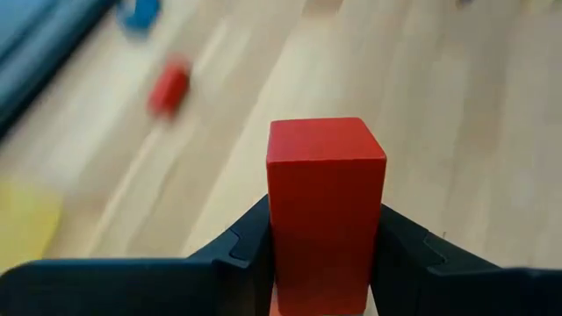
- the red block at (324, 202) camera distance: 7.4 cm
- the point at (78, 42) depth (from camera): 35.6 cm
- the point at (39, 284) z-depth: 3.6 cm
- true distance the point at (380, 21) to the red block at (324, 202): 39.7 cm
